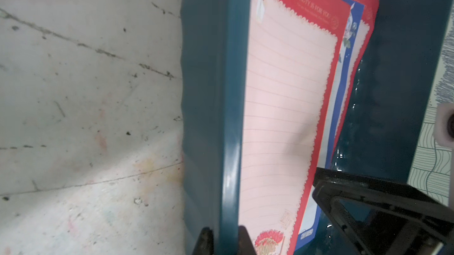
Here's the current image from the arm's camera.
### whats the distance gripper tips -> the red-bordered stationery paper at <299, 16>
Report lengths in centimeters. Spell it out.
Fourteen centimetres.

